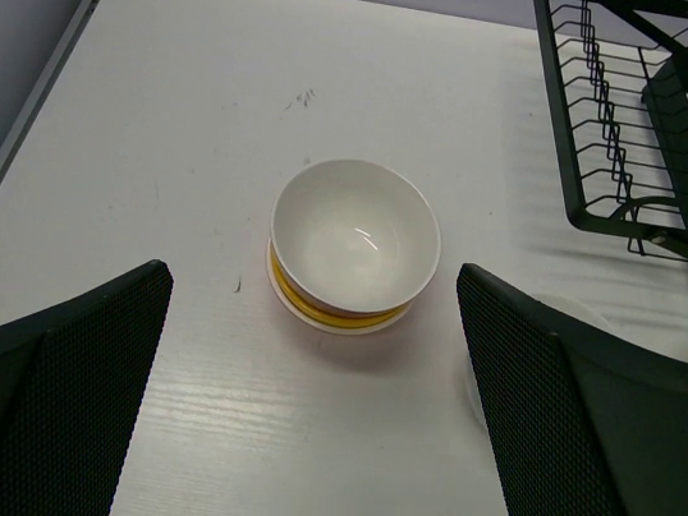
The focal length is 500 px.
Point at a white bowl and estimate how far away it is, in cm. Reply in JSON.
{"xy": [354, 229], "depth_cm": 38.0}
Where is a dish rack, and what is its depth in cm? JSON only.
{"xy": [647, 138], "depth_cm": 53.6}
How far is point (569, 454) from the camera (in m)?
0.079
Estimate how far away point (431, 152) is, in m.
0.499
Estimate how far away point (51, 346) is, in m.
0.088
